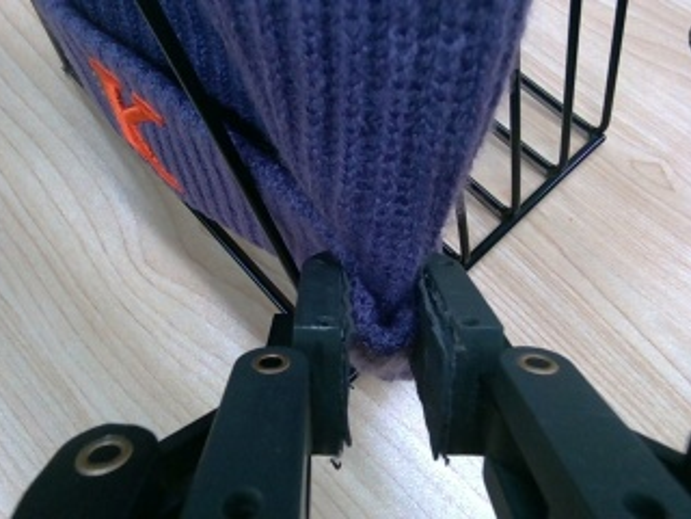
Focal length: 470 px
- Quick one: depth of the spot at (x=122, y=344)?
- 0.167 meters
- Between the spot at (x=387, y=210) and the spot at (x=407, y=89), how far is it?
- 0.020 meters
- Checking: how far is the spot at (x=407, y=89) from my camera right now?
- 0.060 meters
